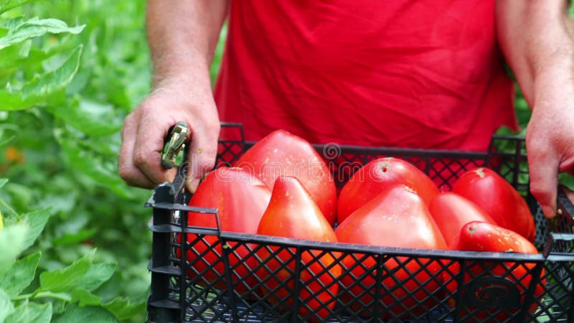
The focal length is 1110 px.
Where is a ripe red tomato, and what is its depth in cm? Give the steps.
Location: (234, 217)
Opposite edges: (217, 286), (235, 167)
Size in the image = √((235 − 217)² + (286 − 167)²) = 120 px
Physical size ≈ 10.6 cm
Distance from the camera = focal length × physical size / size in the image = 1110 × 10.6 / 120 = 98.0 cm
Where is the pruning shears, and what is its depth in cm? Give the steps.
Location: (174, 144)
Opposite edges: (165, 168), (184, 121)
Size in the image = √((184 − 165)² + (168 − 121)²) = 51 px
Physical size ≈ 4.6 cm
Distance from the camera = focal length × physical size / size in the image = 1110 × 4.6 / 51 = 100.1 cm
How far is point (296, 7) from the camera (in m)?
1.315
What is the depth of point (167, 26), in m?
1.270
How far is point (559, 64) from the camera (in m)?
1.152
